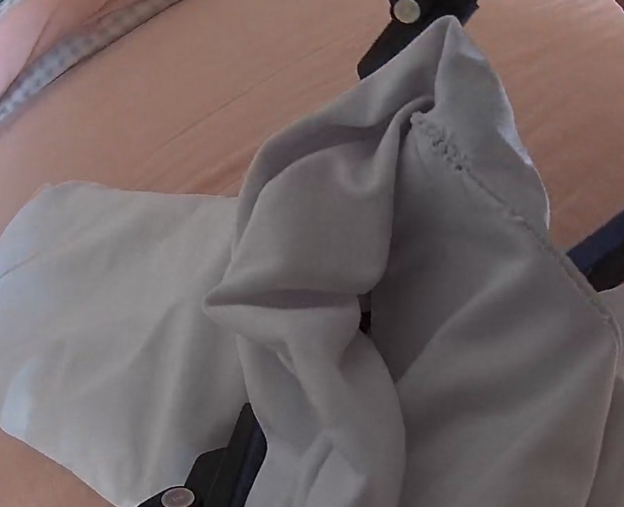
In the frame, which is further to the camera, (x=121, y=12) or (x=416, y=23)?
(x=121, y=12)

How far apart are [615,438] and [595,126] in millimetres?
201

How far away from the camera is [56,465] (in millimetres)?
181

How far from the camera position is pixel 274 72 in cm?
34.6

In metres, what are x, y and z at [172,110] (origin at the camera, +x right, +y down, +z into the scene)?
(-0.127, -0.133, 0.369)

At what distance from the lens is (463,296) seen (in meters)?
0.08

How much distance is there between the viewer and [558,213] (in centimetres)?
17.3

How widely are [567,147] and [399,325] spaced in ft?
0.57

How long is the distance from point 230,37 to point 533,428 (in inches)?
19.47

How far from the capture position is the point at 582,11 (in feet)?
0.91

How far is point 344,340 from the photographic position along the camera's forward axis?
3.12 inches

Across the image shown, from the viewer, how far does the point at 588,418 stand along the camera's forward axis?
2.25 inches

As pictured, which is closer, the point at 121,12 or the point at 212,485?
the point at 212,485

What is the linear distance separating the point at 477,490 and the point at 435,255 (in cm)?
4.5

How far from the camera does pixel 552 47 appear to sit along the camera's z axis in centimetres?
25.3

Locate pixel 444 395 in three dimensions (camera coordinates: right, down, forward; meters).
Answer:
(0.023, 0.025, 0.071)

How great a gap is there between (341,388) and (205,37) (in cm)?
52.1

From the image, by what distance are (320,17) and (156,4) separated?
0.46 meters

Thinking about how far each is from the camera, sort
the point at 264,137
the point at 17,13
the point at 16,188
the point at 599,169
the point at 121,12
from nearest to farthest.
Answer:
1. the point at 599,169
2. the point at 264,137
3. the point at 16,188
4. the point at 17,13
5. the point at 121,12

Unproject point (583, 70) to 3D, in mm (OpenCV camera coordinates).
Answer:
(177, -128, 229)

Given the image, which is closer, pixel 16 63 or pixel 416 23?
pixel 416 23

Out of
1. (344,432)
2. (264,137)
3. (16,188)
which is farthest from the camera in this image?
(16,188)

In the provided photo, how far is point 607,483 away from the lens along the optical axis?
0.06m
